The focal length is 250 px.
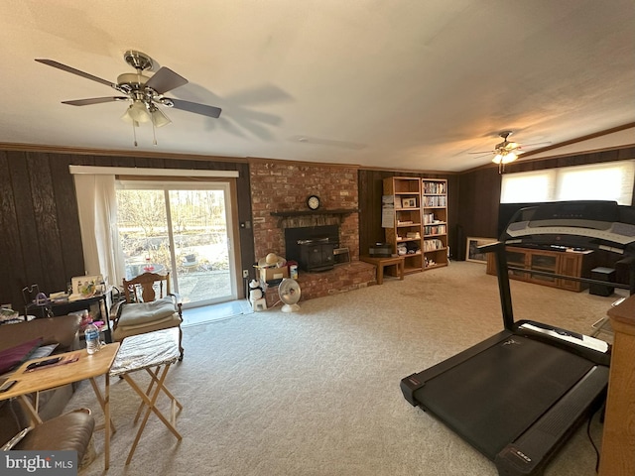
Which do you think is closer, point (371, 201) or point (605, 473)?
point (605, 473)

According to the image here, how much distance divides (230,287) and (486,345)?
11.6ft

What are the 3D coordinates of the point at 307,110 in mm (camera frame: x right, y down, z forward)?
(-107, -1306, 2518)

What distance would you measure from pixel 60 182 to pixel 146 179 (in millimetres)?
869

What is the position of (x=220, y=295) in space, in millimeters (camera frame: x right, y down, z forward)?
(-1598, 942, 4059)

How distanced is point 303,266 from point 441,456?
314cm

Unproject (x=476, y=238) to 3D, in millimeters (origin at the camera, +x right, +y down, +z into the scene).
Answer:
(4022, 13, 6207)

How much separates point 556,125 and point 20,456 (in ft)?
19.9

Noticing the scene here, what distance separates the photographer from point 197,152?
11.3ft

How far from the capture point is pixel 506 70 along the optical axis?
6.98 feet

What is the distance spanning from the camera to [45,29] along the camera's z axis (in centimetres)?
136

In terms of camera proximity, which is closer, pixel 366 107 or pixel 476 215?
pixel 366 107

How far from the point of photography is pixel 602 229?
1.71 meters

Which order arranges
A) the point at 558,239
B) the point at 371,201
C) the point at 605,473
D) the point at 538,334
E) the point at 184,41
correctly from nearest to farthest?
the point at 605,473
the point at 184,41
the point at 558,239
the point at 538,334
the point at 371,201

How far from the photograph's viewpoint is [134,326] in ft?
7.48

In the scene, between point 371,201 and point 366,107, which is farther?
point 371,201

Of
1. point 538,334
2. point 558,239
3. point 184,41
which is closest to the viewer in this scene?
point 184,41

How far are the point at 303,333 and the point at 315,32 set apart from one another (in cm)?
284

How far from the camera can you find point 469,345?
2598 millimetres

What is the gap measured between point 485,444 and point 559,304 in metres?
3.30

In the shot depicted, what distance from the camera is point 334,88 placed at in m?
2.16

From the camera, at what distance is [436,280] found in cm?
489

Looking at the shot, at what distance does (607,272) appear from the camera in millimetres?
3805
